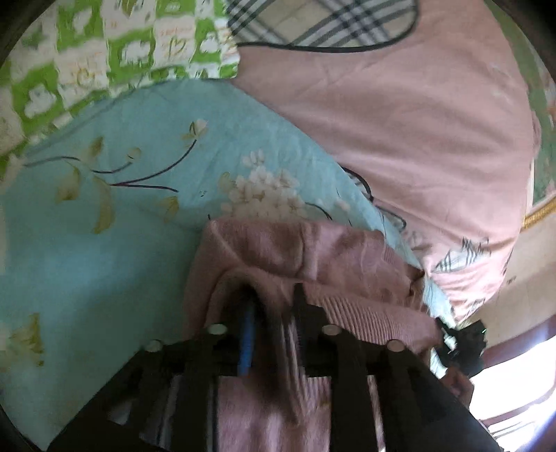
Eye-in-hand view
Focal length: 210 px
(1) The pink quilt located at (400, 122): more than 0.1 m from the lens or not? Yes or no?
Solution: Yes
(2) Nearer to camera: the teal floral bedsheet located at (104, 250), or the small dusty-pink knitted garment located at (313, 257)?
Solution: teal floral bedsheet
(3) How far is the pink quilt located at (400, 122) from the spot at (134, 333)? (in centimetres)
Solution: 29
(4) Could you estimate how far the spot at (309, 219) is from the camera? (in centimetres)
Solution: 18
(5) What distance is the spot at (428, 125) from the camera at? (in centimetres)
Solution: 17
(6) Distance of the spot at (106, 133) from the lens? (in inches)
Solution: 4
